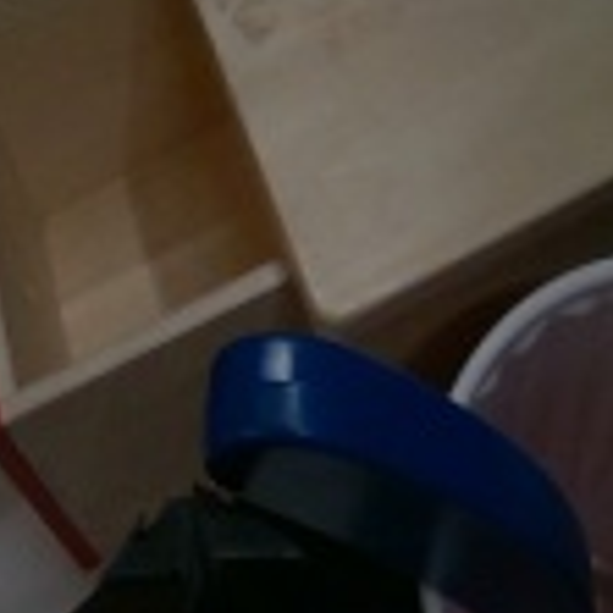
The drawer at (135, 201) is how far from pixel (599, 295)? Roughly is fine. 0.20 m
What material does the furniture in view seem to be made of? Light-coloured wood
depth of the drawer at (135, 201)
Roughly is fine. 0.36 m
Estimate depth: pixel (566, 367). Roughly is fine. 0.23 m
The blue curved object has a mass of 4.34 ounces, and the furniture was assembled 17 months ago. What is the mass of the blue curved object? 4.34 ounces
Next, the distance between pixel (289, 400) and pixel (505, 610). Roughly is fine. 0.08 m
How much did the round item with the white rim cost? Can't tell from the photo
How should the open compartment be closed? Push it in gently and evenly, once the way is clear
